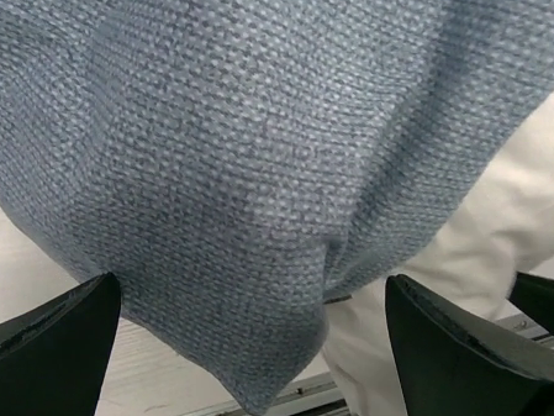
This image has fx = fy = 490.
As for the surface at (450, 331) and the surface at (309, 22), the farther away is the surface at (309, 22).
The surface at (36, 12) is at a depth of 12.9 cm.
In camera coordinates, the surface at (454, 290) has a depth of 20.7 cm.
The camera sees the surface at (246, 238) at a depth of 12.4 cm.
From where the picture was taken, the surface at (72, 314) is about 11.1 cm away.
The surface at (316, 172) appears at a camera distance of 12.2 cm.
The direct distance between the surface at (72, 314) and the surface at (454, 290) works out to 15.7 cm.
